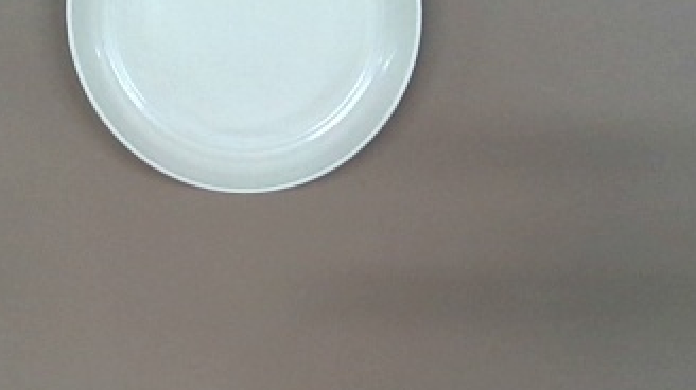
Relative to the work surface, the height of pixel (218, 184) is 1.8 centimeters.
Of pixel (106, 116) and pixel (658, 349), pixel (106, 116) is higher.
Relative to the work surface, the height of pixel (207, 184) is 1.9 centimeters.
